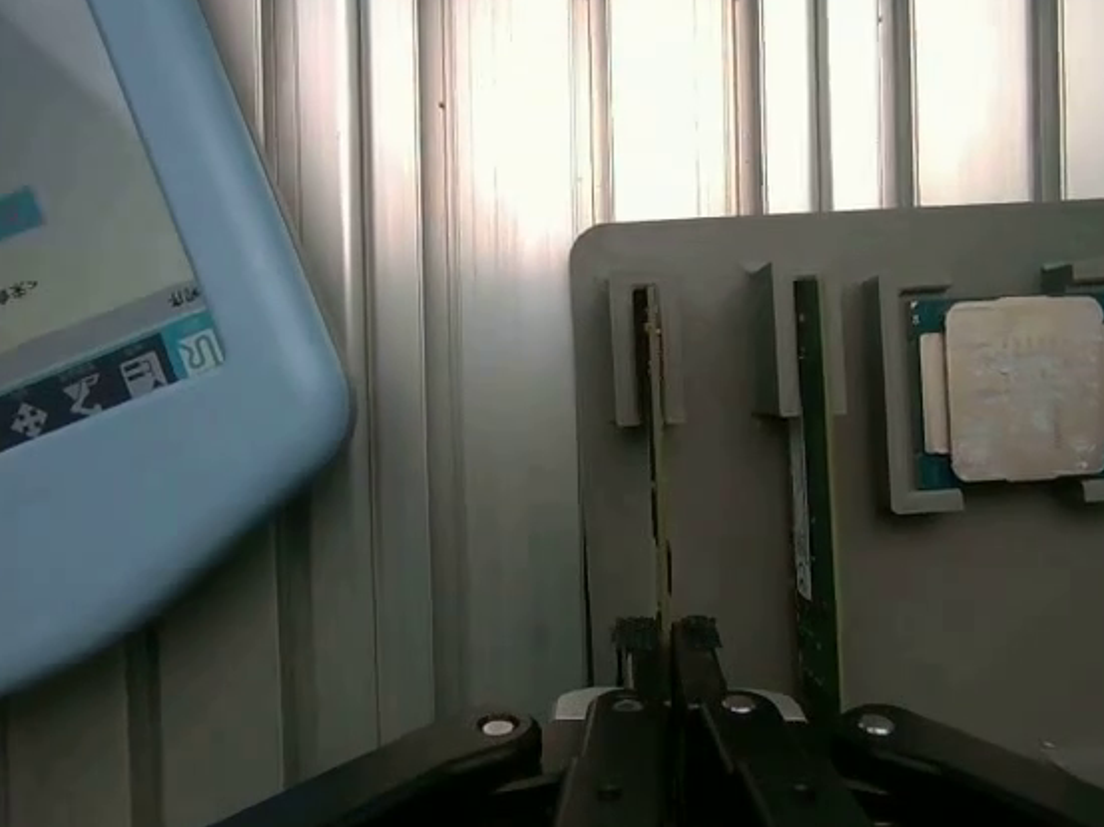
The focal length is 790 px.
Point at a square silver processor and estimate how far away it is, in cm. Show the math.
Position in the image: (1025, 355)
Opposite edges: (1023, 297), (1029, 478)
Size in the image = √((1029 − 1023)² + (478 − 297)²) = 181 px
True size ≈ 4.3 cm
Distance = focal length × true size / size in the image = 790 × 4.3 / 181 = 18.8 cm
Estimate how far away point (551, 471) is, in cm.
20.0
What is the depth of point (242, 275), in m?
0.162
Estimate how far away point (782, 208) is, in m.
0.203
